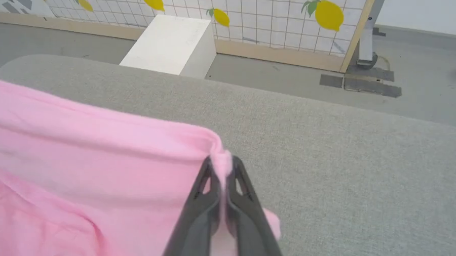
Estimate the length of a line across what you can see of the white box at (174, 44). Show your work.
Physical span ≈ 27.4 cm
Opposite edges: (138, 38), (215, 51)
Apparent span = √((215 − 138)² + (51 − 38)²) = 78 px
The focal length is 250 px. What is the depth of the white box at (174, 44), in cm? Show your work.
Depth = focal length × physical span ÷ apparent span = 250 × 27.4 ÷ 78 = 87.8 cm
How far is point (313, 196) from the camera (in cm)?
28.5
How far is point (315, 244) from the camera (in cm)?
25.9
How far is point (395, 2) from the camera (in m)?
0.751
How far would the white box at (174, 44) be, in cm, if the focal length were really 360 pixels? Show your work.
Depth = focal length × physical span ÷ apparent span = 360 × 27.4 ÷ 78 = 126.5 cm
